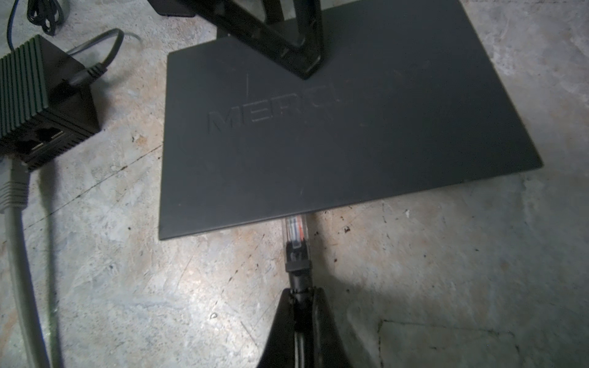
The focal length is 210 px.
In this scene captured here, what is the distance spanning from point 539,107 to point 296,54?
130 mm

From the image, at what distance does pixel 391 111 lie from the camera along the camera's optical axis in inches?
3.89

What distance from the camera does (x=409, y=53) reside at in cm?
10.6

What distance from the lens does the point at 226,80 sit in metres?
0.116

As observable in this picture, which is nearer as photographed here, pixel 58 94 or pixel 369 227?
pixel 369 227

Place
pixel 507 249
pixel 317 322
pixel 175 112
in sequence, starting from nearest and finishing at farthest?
1. pixel 317 322
2. pixel 507 249
3. pixel 175 112

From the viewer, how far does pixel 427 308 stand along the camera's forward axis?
0.092 metres

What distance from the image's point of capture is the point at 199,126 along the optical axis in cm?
11.1

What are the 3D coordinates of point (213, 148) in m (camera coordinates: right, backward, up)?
(-0.046, -0.106, 0.015)

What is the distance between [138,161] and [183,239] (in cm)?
6.2

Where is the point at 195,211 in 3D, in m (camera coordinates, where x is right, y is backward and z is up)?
(-0.050, -0.096, -0.014)

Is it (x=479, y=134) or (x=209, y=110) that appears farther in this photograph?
(x=209, y=110)

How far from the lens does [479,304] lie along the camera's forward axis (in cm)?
9.0

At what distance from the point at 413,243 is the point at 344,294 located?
0.132 ft

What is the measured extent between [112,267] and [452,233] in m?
0.183

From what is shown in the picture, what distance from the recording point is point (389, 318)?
0.093 m

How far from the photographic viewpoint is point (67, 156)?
144mm
